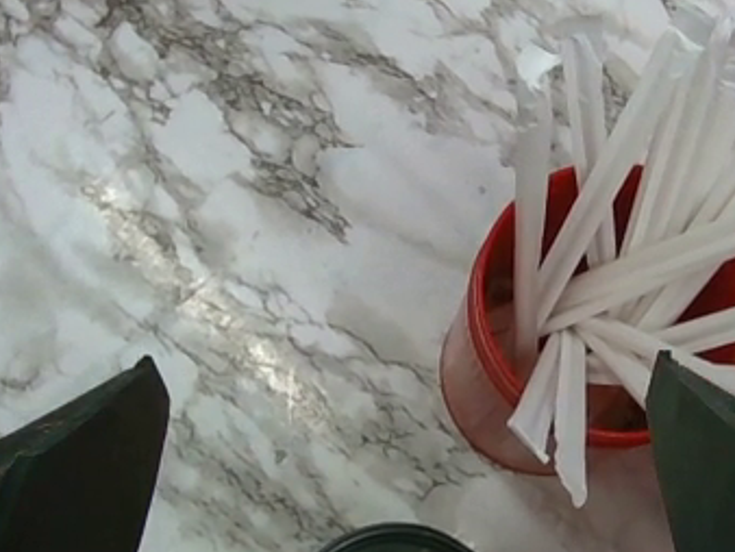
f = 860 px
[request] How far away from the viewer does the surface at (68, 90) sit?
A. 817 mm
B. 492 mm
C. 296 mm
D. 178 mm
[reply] B
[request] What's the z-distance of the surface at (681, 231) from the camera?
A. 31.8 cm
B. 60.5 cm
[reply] A
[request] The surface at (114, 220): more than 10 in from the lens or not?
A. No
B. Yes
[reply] B
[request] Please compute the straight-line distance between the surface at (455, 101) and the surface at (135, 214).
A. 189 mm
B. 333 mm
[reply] A
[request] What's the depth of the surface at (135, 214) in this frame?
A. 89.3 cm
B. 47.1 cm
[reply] B
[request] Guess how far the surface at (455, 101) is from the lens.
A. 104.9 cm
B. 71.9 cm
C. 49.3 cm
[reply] C
